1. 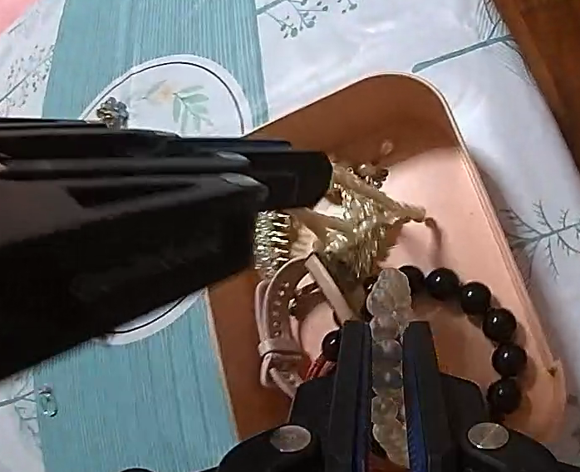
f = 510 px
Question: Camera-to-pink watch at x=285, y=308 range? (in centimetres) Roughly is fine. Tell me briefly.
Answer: Somewhere near 25 centimeters.

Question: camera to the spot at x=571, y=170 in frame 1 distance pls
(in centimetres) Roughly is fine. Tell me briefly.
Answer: The depth is 21 centimeters.

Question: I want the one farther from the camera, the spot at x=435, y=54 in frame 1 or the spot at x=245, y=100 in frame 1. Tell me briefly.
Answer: The spot at x=245, y=100 in frame 1 is farther.

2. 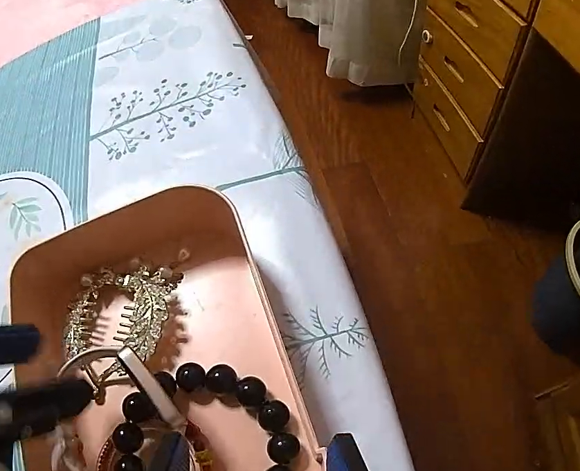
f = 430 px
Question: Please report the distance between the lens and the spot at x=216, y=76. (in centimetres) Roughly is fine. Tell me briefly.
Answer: 34 centimeters, roughly.

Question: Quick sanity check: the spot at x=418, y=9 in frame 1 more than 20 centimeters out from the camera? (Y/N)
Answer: Y.

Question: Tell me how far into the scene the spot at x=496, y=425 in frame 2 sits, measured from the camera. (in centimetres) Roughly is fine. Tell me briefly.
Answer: Looks like 77 centimeters.

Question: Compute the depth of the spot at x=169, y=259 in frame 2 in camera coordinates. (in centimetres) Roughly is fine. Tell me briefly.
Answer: Roughly 24 centimeters from the viewpoint.

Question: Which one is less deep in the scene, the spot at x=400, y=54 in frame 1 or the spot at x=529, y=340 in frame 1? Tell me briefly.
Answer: The spot at x=529, y=340 in frame 1 sits closer.

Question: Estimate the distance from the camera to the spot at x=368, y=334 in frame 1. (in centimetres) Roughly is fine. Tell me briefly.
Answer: It's 12 centimeters away.

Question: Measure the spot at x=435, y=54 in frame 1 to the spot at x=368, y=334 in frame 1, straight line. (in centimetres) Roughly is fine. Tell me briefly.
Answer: Looks like 20 centimeters.

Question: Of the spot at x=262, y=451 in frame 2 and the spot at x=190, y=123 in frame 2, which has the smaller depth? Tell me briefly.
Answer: The spot at x=262, y=451 in frame 2 is the nearer one.

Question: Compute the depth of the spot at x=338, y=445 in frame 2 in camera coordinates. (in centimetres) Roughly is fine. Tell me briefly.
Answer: I'd estimate 10 centimeters.

